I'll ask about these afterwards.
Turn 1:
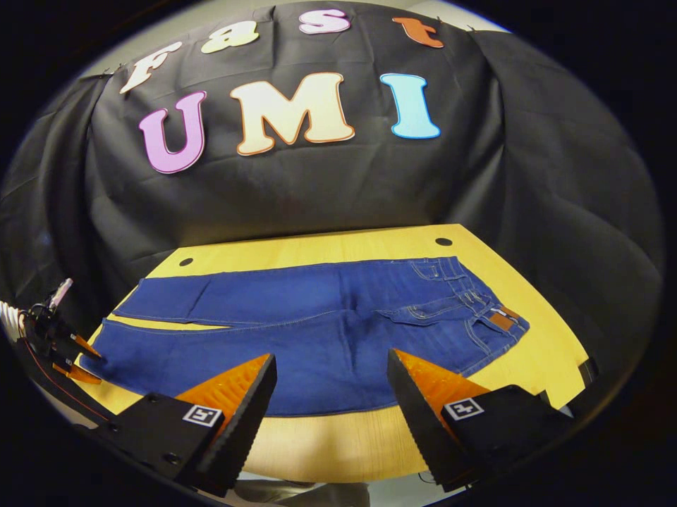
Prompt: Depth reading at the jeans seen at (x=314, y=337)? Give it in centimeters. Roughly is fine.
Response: 35

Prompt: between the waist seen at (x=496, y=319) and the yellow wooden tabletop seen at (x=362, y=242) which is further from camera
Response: yellow wooden tabletop

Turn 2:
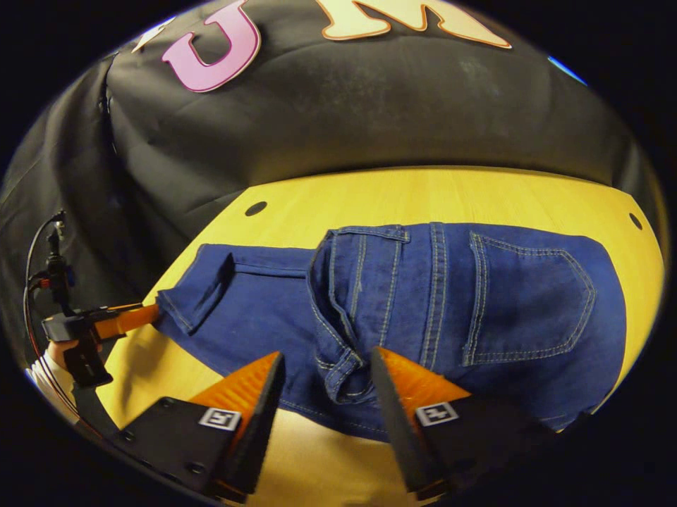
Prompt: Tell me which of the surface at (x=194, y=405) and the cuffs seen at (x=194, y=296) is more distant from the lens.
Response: cuffs seen at (x=194, y=296)

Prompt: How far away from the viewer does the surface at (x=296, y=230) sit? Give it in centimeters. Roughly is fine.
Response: 35

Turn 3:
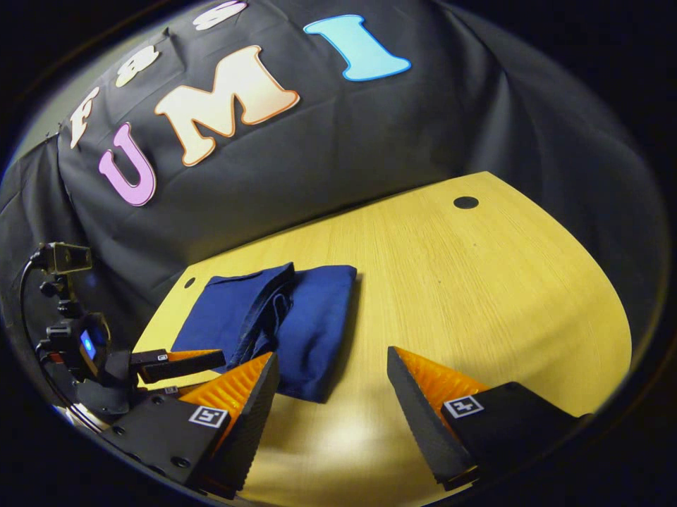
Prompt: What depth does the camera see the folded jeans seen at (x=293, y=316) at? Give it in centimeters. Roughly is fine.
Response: 32

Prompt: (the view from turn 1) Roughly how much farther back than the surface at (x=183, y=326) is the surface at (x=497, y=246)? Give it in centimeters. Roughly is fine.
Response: 39

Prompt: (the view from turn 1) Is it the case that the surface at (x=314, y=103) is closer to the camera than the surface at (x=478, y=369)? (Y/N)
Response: N.

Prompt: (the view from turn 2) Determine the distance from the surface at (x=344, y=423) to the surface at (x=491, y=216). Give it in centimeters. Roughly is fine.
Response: 32

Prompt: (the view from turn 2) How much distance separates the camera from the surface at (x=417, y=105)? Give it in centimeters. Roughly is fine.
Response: 30

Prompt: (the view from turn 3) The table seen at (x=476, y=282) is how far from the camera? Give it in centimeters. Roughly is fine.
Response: 28

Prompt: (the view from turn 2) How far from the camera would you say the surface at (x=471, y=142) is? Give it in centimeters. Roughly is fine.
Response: 33

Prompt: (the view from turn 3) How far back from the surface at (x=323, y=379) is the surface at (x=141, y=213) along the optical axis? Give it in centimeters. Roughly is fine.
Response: 36

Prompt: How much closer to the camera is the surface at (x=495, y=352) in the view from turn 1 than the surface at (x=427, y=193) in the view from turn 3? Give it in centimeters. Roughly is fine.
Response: 25

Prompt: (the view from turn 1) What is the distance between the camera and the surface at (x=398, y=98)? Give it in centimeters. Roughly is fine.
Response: 50

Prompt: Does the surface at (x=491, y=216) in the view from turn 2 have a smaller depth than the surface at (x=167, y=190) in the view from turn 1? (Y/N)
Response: Y.

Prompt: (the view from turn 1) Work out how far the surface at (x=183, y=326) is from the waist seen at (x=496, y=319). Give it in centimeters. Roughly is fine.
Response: 63

